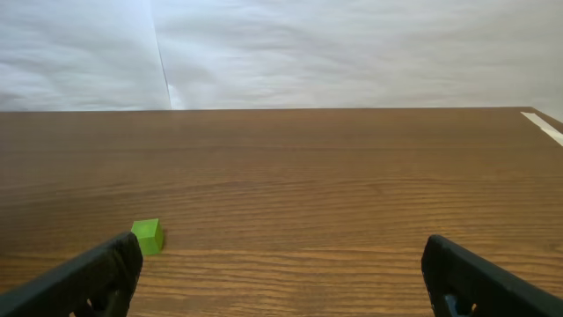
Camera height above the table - 25 cm
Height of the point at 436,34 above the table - 15 cm
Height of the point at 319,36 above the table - 15 cm
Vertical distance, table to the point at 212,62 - 10 cm
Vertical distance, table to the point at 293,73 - 8 cm
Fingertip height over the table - 17 cm
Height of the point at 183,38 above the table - 15 cm
